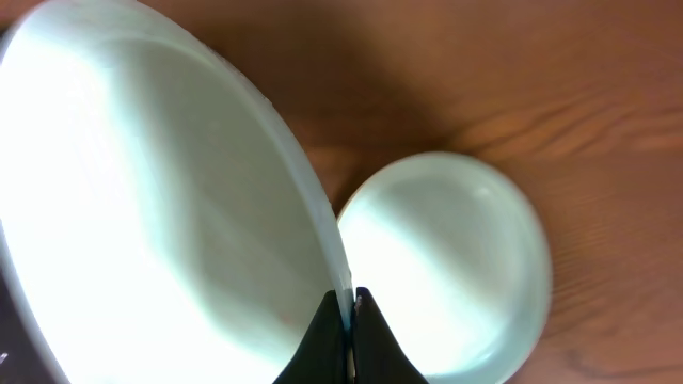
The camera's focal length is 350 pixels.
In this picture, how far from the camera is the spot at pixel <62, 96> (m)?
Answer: 0.136 metres.
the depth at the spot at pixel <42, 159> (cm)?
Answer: 14.5 centimetres.
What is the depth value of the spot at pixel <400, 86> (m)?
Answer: 0.315 metres.
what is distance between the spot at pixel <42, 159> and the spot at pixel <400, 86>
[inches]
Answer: 10.3 inches.
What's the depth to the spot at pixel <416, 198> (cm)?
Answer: 29.5 centimetres.
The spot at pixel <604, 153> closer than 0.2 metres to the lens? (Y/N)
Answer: N.
